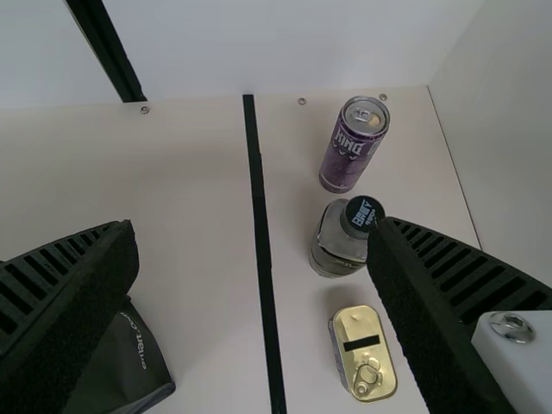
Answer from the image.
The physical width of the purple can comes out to 2.1 inches.
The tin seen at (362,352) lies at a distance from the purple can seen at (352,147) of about 9.2 inches.
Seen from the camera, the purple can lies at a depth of 15.2 inches.
